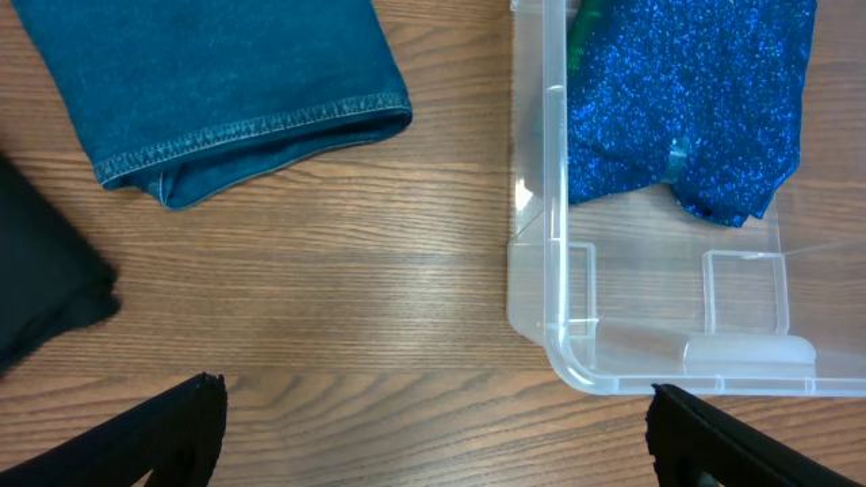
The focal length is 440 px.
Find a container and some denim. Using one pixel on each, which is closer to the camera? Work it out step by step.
Container: pixel (659, 296), depth: about 36.2 cm
Denim: pixel (218, 88), depth: about 28.6 cm
Depths: 28.6 < 36.2
Answer: denim
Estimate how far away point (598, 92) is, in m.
0.336
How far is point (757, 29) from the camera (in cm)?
34.0
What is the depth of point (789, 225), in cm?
38.7
